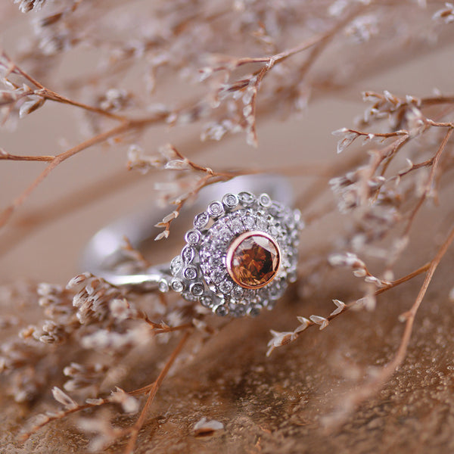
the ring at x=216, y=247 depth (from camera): 6.9 cm.
